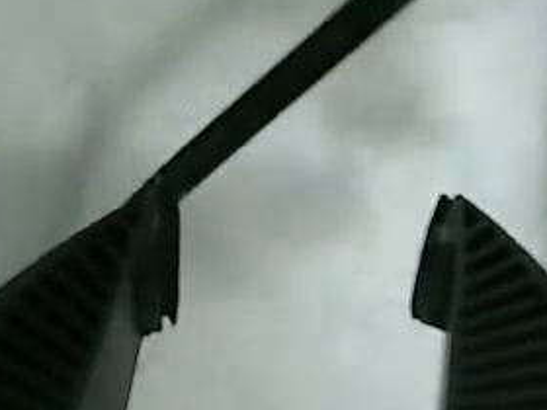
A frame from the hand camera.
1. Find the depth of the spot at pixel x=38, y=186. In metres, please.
0.142 metres.
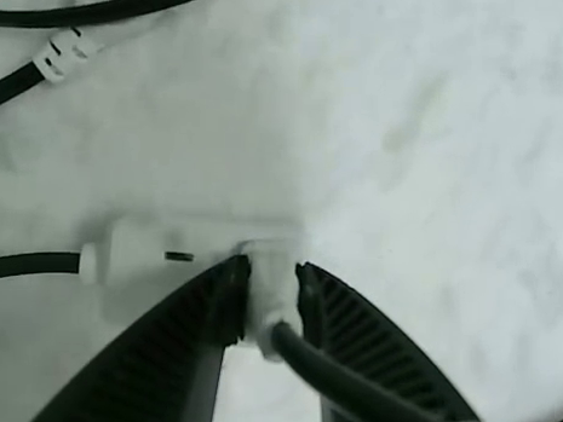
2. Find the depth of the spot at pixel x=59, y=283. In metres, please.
0.144 metres.
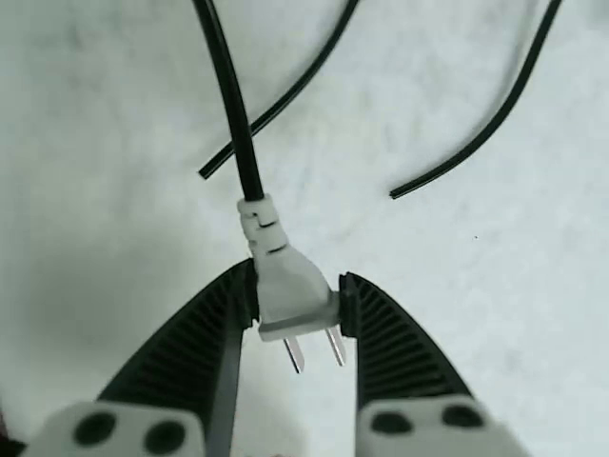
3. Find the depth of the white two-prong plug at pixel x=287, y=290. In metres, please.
0.124 metres.
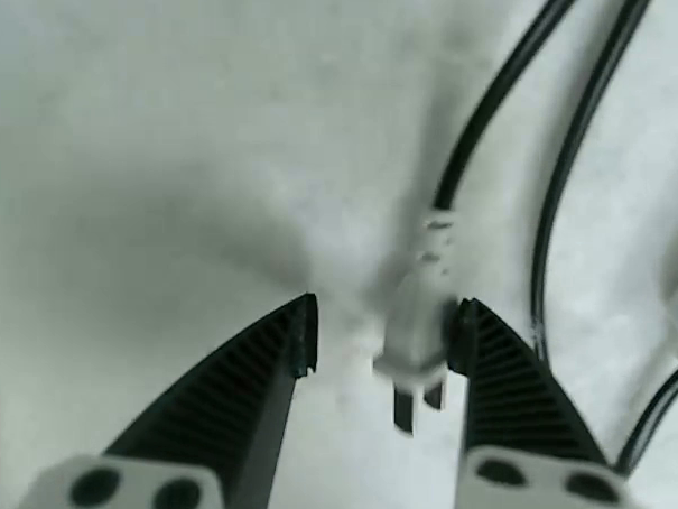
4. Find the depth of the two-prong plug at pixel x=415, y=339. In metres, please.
0.117 metres.
